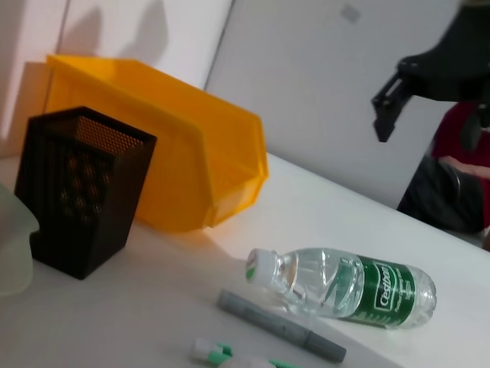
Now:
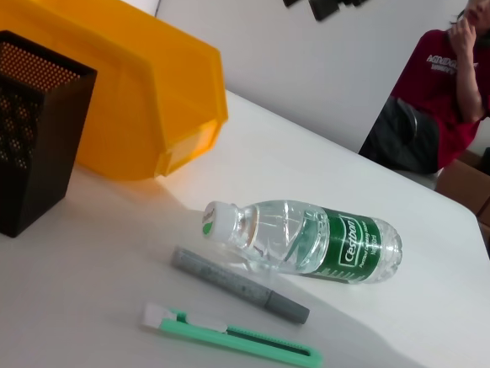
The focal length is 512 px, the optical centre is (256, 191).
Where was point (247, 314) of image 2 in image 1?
[288, 352]
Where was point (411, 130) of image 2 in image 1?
[454, 190]
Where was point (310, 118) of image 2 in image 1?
[347, 177]
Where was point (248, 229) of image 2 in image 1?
[288, 274]
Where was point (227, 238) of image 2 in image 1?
[268, 283]
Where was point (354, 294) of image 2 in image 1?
[391, 338]
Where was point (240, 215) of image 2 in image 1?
[280, 261]
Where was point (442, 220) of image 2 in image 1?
[482, 272]
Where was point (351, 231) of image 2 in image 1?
[385, 276]
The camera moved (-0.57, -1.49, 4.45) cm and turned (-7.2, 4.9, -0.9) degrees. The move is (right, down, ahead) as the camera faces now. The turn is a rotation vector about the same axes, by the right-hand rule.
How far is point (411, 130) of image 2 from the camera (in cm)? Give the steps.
In image 1: (454, 190)
Lens distortion: small
With the camera's turn undone = (454, 190) rotated by (7.2, -4.9, 0.9) degrees = (407, 129)
Parallax in x = 407 - 411 = -4 px, too small to triangulate
Depth ~ 191.6 cm
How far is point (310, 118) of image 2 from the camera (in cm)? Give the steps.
In image 1: (347, 177)
Lens distortion: small
With the camera's turn undone = (347, 177) rotated by (7.2, -4.9, 0.9) degrees = (304, 114)
Parallax in x = 304 - 310 = -6 px, too small to triangulate
Depth ~ 84.8 cm
